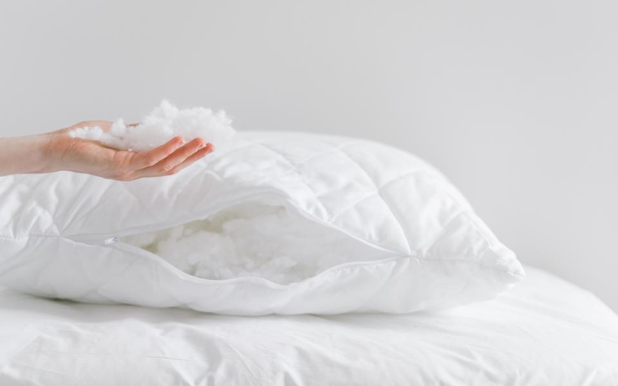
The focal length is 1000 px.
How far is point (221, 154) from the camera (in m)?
1.137
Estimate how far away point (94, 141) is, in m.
1.085
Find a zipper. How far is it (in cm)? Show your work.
Pixel: (214, 210)
Opposite edges: (62, 236), (407, 251)
Span in the image = √((407 - 62)² + (251 - 236)²) = 345 px
True span ≈ 37.0 cm
Distance = focal length · true span / span in the image = 1000 · 37.0 / 345 = 107.2 cm
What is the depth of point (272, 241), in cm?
108.8
